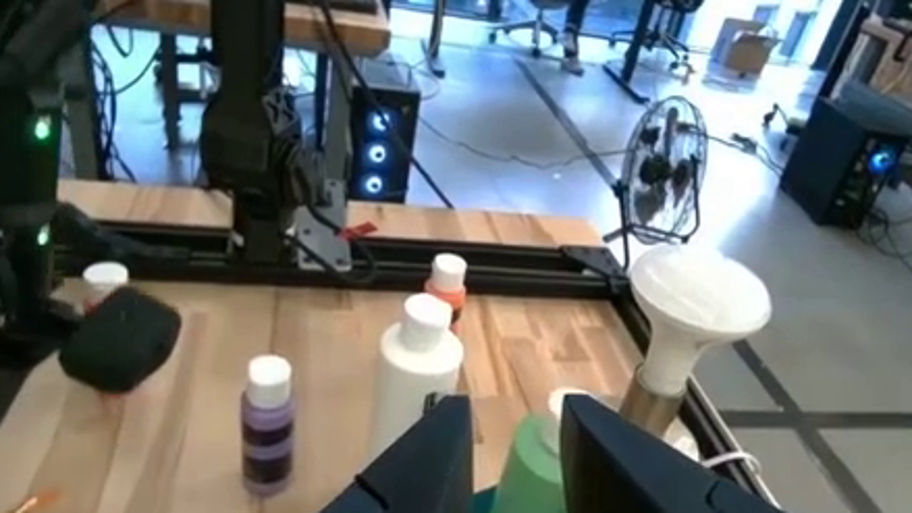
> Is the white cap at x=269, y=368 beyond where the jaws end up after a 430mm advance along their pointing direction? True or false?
False.
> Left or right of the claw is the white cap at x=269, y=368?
The lateral correction needed for the white cap at x=269, y=368 is to the left.
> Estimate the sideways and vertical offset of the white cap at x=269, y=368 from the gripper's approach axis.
The alignment correction needed for the white cap at x=269, y=368 in the tool frame is 130mm left and 119mm down.
